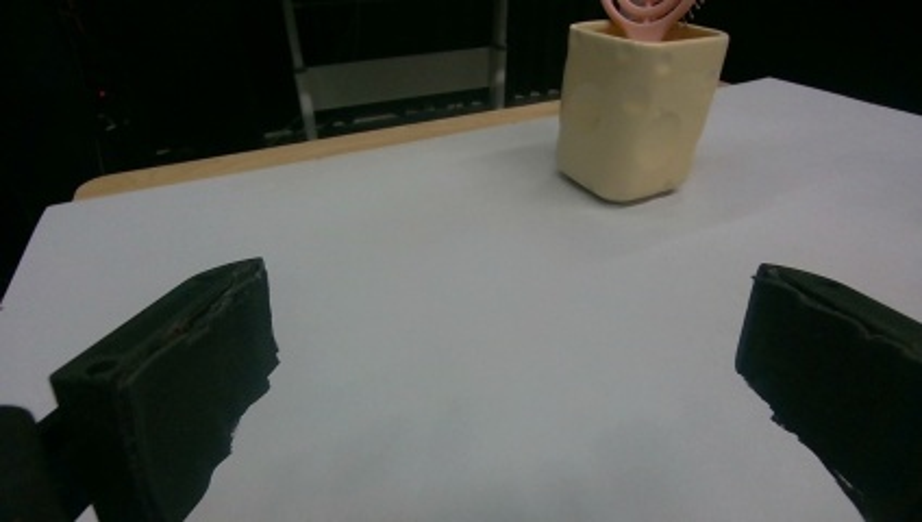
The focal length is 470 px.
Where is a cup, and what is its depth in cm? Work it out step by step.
Pixel: (640, 105)
Endpoints: (624, 200), (648, 41)
Apparent size = sqrt((648 - 624)^2 + (200 - 41)^2) = 161 px
True size ≈ 10.4 cm
Depth = focal length * true size / apparent size = 470 * 10.4 / 161 = 30.4 cm
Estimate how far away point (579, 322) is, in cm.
24.3
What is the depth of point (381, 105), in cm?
178.0
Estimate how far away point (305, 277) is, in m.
0.275
